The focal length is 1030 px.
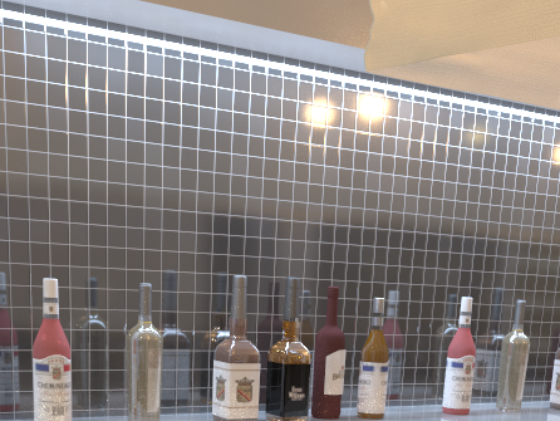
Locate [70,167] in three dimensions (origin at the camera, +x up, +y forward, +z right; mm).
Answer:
(44, 1384, -256)

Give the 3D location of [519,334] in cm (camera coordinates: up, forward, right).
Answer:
(-19, 170, 38)

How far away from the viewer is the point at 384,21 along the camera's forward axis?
721 millimetres

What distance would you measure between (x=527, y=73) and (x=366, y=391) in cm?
78

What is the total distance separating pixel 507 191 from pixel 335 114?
1.20 ft

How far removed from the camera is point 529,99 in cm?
82

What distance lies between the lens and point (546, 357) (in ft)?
6.14

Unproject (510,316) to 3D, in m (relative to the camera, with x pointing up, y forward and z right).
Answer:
(-0.17, 1.82, 0.39)

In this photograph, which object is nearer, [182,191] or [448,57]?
[448,57]

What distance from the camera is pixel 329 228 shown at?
5.26ft

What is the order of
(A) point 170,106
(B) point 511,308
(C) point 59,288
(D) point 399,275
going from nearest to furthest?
(C) point 59,288
(A) point 170,106
(D) point 399,275
(B) point 511,308

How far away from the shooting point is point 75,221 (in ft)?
4.54

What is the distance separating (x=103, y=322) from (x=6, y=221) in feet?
0.56

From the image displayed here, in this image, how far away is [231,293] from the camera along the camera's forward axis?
1.51 meters

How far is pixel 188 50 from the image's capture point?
1.48 m

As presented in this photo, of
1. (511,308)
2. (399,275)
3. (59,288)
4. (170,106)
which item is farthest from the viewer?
(511,308)

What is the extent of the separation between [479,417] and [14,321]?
708 mm

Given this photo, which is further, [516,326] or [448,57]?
[516,326]

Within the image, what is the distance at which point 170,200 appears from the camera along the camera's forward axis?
146 cm

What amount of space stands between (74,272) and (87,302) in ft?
0.13

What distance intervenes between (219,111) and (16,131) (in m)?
0.28

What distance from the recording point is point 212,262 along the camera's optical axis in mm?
1492

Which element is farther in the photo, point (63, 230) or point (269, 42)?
point (269, 42)
